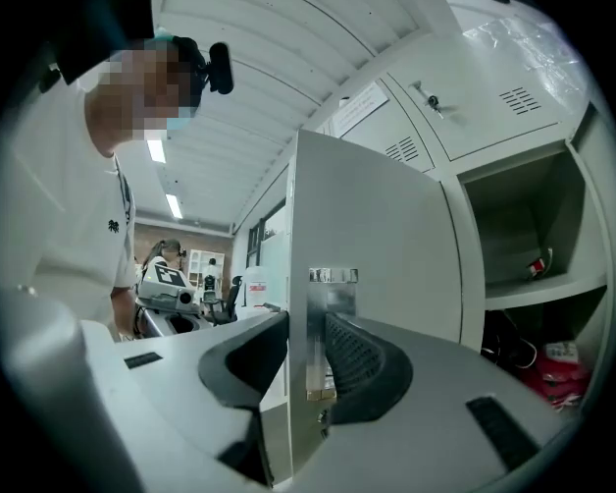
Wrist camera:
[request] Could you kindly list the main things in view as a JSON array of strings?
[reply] ["gripper jaws", "locker door", "lockers", "open shelves", "person in a white shirt", "ceiling lights", "red item on a shelf", "clear plastic sheeting", "people in the background"]
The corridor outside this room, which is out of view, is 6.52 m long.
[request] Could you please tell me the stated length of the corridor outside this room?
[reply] 6.52 m
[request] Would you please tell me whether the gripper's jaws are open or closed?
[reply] Partly open, around the door's edge
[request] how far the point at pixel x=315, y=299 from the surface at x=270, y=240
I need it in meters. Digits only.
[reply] 3.0
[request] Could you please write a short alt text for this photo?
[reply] A fisheye view of a gripper at the edge of an open metal locker door, with a person in a white shirt standing to the left.
